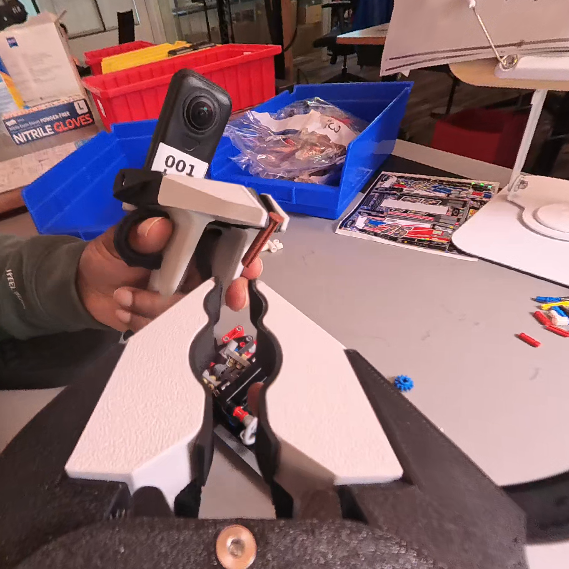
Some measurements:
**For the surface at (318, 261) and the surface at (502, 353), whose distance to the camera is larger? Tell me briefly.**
Farther: the surface at (318, 261)

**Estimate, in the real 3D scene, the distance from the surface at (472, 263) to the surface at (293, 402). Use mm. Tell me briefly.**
Estimated: 380 mm.

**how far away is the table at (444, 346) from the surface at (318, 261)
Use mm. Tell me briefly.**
The distance is about 167 mm.

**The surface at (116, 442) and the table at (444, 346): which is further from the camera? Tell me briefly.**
Probably the table at (444, 346).

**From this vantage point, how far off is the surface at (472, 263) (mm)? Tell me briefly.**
399 mm.

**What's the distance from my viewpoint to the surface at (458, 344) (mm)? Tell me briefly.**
314 mm or so.

